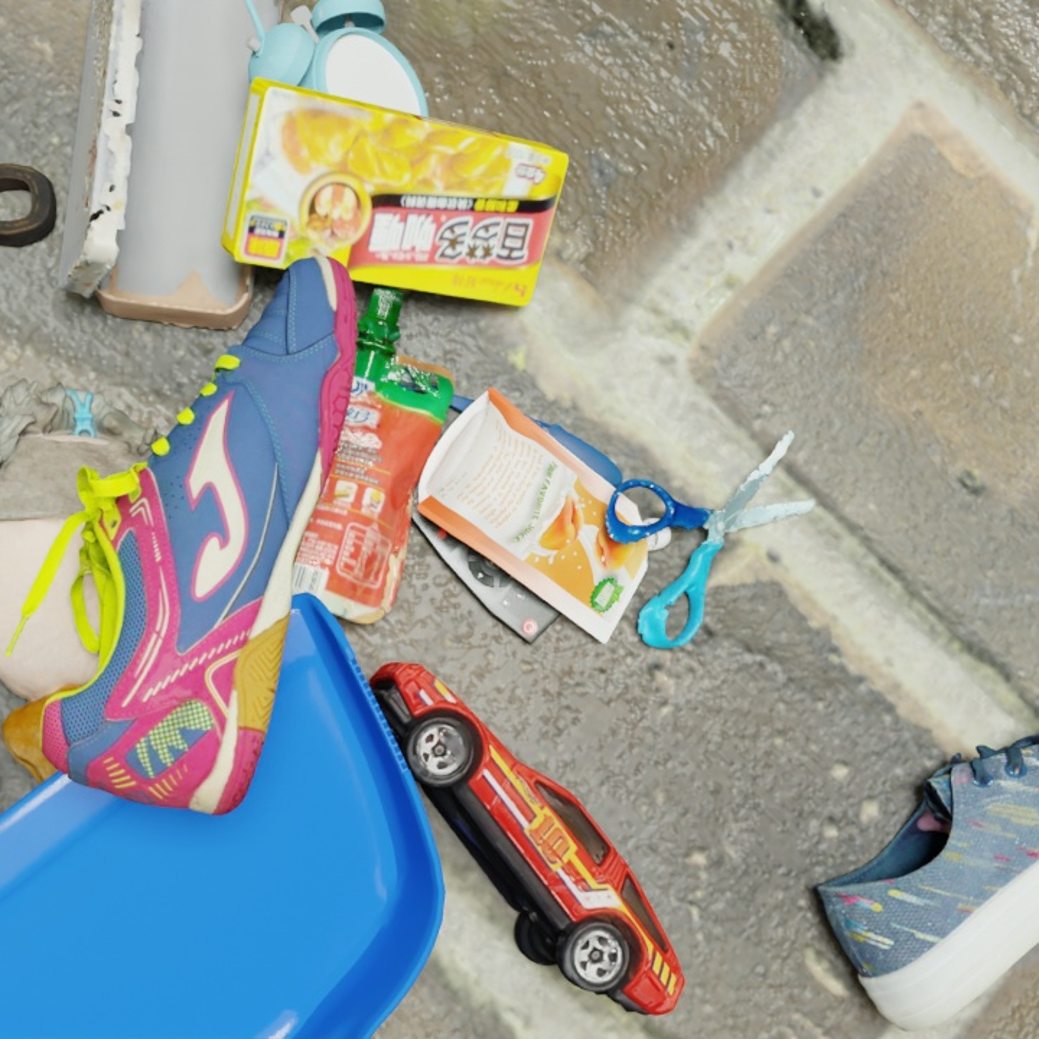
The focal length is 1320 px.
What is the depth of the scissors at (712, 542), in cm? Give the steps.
Edge pixels: (607, 505), (785, 453)
Real size across the view ≈ 9.0 cm
Size in the image = √((785 - 607)² + (505 - 453)²) = 185 px
Distance from the camera = focal length × real size / size in the image = 1320 × 9.0 / 185 = 64.2 cm
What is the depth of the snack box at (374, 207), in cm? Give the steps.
Edge pixels: (236, 161), (549, 236)
Real size across the view ≈ 14.6 cm
Size in the image = √((549 - 236)² + (236 - 161)²) = 322 px
Distance from the camera = focal length × real size / size in the image = 1320 × 14.6 / 322 = 59.9 cm
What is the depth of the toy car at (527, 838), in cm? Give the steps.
Edge pixels: (421, 665), (632, 1011)
Real size across the view ≈ 18.1 cm
Size in the image = √((632 - 421)² + (1011 - 665)²) = 405 px
Distance from the camera = focal length × real size / size in the image = 1320 × 18.1 / 405 = 59.0 cm
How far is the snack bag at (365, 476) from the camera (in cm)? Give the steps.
Edge pixels: (400, 293), (317, 597)
Real size across the view ≈ 14.5 cm
Size in the image = √((400 - 317)² + (597 - 293)²) = 315 px
Distance from the camera = focal length × real size / size in the image = 1320 × 14.5 / 315 = 60.8 cm
